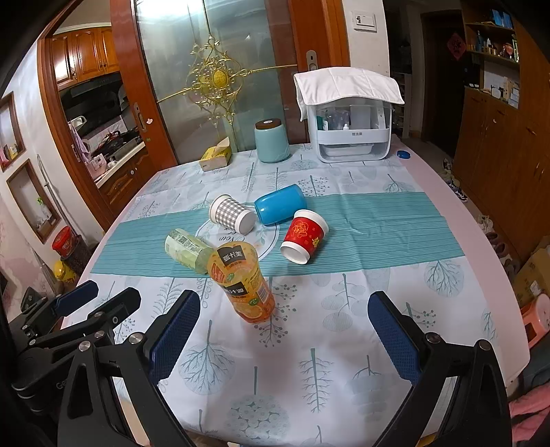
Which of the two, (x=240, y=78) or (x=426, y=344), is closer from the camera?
(x=426, y=344)

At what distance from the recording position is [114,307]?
13.2 cm

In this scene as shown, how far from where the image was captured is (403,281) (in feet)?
1.270

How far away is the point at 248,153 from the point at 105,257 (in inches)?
31.03

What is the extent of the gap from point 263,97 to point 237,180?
46.7cm

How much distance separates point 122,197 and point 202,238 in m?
1.773

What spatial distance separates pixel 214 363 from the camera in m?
0.321

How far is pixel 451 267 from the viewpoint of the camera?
380 millimetres

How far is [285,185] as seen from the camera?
0.693m

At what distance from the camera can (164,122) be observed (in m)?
0.874

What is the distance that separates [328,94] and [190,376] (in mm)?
824

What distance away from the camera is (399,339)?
0.074 meters

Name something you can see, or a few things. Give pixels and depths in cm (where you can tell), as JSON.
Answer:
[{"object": "orange clear cup", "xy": [244, 282]}, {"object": "blue cup", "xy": [280, 204], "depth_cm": 52.9}, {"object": "grey checked cup", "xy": [231, 215], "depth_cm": 51.3}, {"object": "green cup", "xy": [187, 251], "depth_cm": 44.4}, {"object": "red paper cup", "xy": [304, 236], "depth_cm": 42.9}]

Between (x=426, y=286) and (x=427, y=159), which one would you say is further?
(x=427, y=159)

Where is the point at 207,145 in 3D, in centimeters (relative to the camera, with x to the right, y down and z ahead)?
(-41.8, -49.3, 101.1)

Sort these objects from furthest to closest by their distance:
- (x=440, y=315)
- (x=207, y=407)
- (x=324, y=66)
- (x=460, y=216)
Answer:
(x=324, y=66) → (x=460, y=216) → (x=440, y=315) → (x=207, y=407)

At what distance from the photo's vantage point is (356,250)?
464 millimetres

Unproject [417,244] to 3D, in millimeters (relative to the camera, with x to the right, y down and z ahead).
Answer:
(328, 21, 445)
